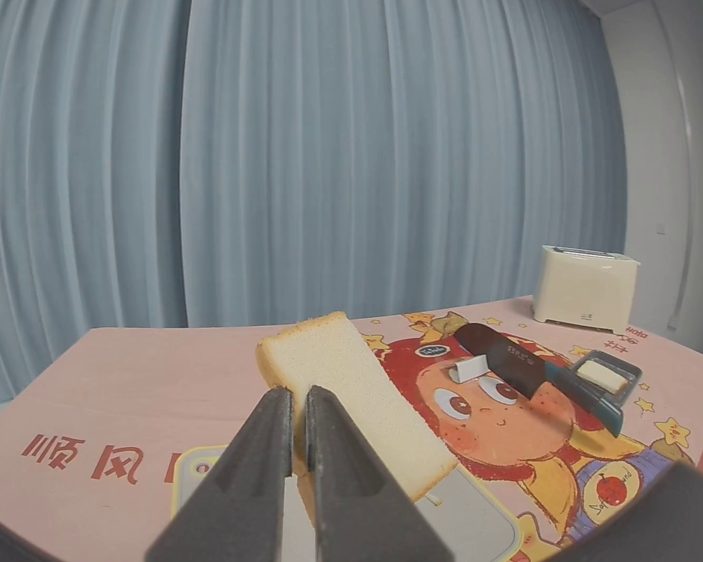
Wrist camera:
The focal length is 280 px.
In this image, which is closer: the surface at column 531, row 137 or the surface at column 350, row 413?
The surface at column 350, row 413
What margin of depth does the surface at column 109, row 344 have over the surface at column 401, row 434, in cm?
About 27.8 cm
Estimate the distance from the camera to the surface at column 481, row 103. I need it in cm.
About 110.7 cm
Let me check the distance from the surface at column 401, row 434 to the surface at column 481, row 103. I need it in cm.
About 146.8 cm
Which one's further back, the surface at column 375, row 270 or the surface at column 180, row 422?
The surface at column 375, row 270
